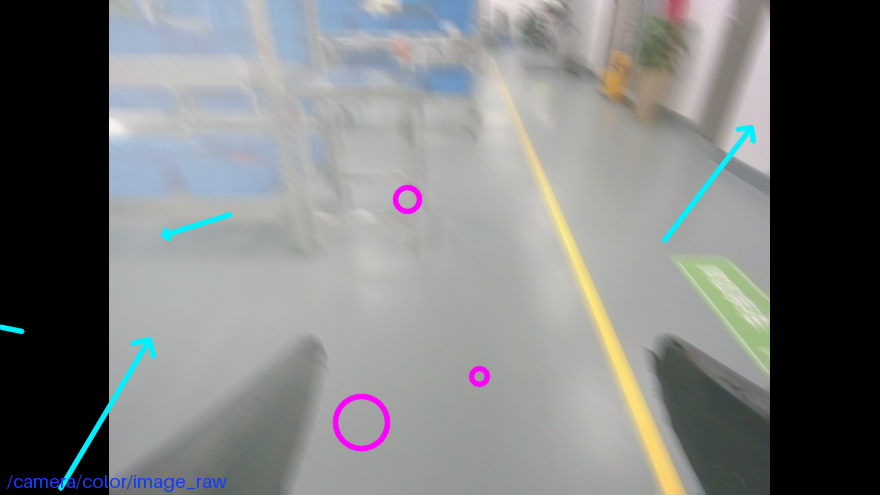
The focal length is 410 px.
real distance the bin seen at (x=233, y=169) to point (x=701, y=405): 191 centimetres
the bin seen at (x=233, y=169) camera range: 171 centimetres
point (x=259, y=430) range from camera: 7 centimetres
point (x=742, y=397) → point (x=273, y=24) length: 221 centimetres
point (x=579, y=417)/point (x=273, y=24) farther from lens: Point (x=273, y=24)
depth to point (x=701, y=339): 154 centimetres
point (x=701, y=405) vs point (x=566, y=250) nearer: Point (x=701, y=405)
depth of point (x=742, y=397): 8 centimetres
